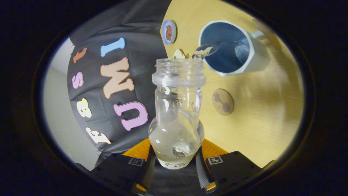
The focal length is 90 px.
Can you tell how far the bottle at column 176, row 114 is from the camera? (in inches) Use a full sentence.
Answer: Looking through the camera, the bottle at column 176, row 114 is about 2.9 inches away.
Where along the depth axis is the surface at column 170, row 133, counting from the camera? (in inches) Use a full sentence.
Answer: As far as I can tell, the surface at column 170, row 133 is 3.1 inches from the camera.
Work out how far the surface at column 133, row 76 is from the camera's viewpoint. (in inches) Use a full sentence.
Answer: Along the camera's viewing axis, the surface at column 133, row 76 is 26.9 inches out.
